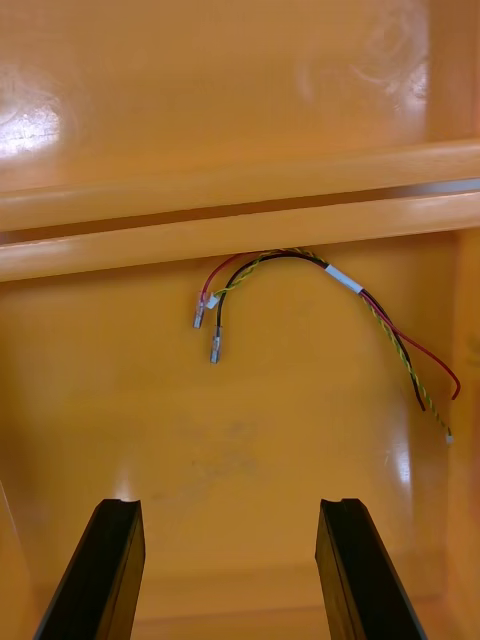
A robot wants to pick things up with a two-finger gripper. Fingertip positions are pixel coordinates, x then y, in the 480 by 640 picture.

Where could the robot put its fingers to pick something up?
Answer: [[156, 301], [261, 327]]

